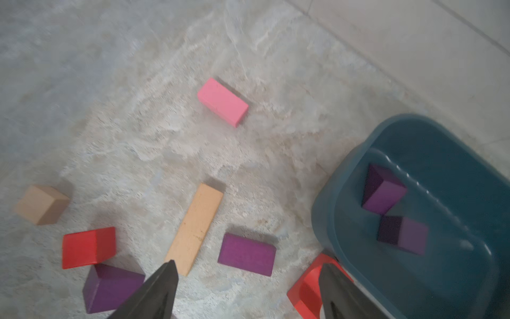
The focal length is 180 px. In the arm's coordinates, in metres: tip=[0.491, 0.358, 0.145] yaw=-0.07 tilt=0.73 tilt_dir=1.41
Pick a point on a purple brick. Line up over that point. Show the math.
Purple brick: at (247, 254)
Going straight down, the gripper lands at: (242, 240)
Error right in the picture: about 0.005 m
Error up in the picture: about -0.014 m
Picture right, in the arm's axes = (cos(yaw), sin(yaw)) = (cos(-0.07), sin(-0.07)) = (0.998, -0.070)
Picture up, in the arm's axes = (-sin(yaw), cos(yaw)) = (0.070, 0.998)
Move = error right * picture right + error up * picture up = 0.005 * (0.998, -0.070) + (-0.014) * (0.070, 0.998) = (0.004, -0.014) m
Goal = tip + move = (0.491, 0.358) + (0.004, -0.014) = (0.495, 0.344) m
Length of the move = sqrt(0.004^2 + (-0.014)^2) = 0.015 m
Already lined up (within 0.02 m)? 0.015 < 0.02, so yes
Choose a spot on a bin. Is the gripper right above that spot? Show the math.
Bin: at (331, 198)
Going straight down, the gripper lands at: (242, 240)
Error right in the picture: about 0.076 m
Error up in the picture: about 0.038 m
Picture right, in the arm's axes = (cos(yaw), sin(yaw)) = (cos(-0.07), sin(-0.07)) = (0.998, -0.070)
Picture up, in the arm's axes = (-sin(yaw), cos(yaw)) = (0.070, 0.998)
Move = error right * picture right + error up * picture up = 0.076 * (0.998, -0.070) + 0.038 * (0.070, 0.998) = (0.079, 0.033) m
Goal = tip + move = (0.491, 0.358) + (0.079, 0.033) = (0.570, 0.391) m
Length of the move = sqrt(0.079^2 + 0.033^2) = 0.086 m
Lined up (within 0.02 m)? 0.086 >= 0.02, so no
